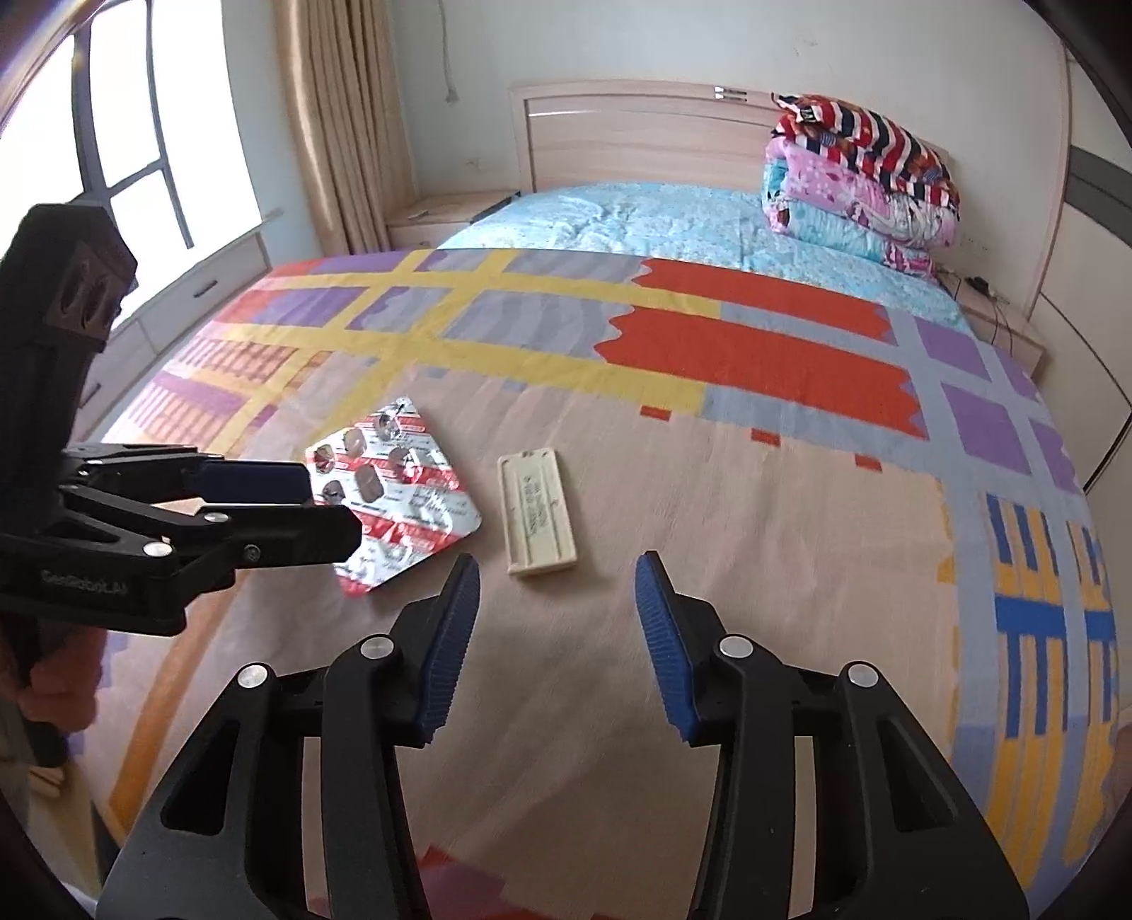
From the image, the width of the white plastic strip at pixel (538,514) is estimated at 0.024 meters.
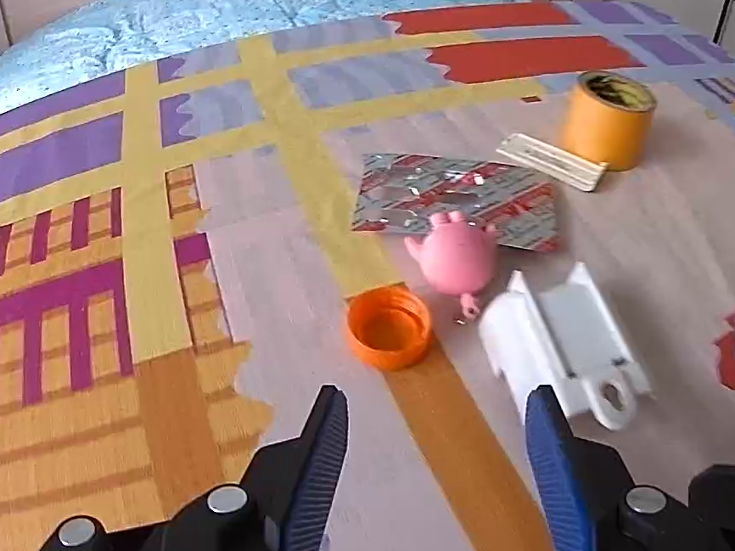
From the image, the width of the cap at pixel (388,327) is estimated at 0.032 meters.
